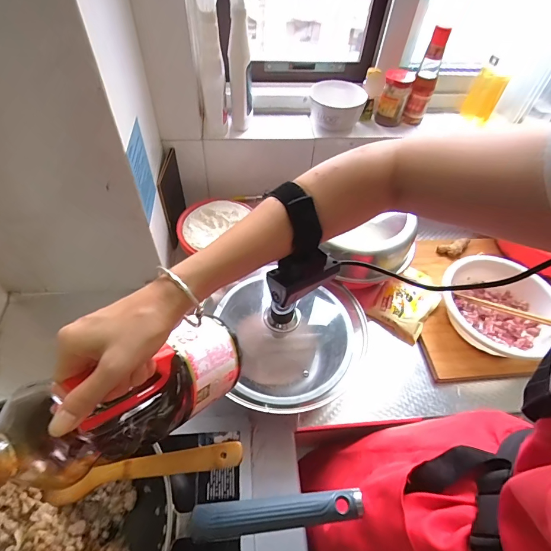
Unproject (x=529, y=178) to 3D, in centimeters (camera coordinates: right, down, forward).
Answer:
(17.3, -6.6, 24.1)

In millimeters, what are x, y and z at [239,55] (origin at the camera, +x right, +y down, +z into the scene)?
(-69, -425, 686)

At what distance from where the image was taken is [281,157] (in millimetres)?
814

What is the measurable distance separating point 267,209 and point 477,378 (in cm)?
61.6

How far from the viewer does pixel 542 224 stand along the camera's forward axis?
0.247 metres

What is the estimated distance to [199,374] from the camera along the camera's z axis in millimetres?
342

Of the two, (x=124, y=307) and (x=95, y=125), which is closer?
(x=124, y=307)

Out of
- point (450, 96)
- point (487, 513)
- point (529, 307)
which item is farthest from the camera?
point (450, 96)

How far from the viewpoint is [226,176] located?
842mm

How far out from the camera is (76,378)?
260 millimetres

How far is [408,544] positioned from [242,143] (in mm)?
734

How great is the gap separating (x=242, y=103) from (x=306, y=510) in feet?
2.389

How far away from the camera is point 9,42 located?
0.413 m

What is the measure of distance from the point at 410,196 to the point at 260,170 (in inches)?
22.88

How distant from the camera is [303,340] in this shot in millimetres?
777

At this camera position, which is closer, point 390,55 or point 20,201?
point 20,201

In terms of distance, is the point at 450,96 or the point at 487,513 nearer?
the point at 487,513

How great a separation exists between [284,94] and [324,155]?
0.542 feet

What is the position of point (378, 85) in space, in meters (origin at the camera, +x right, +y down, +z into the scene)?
(0.216, -0.398, 0.742)

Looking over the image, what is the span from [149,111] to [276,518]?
0.708 metres

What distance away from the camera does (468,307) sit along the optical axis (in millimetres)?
756

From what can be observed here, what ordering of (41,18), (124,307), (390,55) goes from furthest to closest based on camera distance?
(390,55) > (41,18) > (124,307)

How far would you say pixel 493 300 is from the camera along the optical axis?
0.776 m
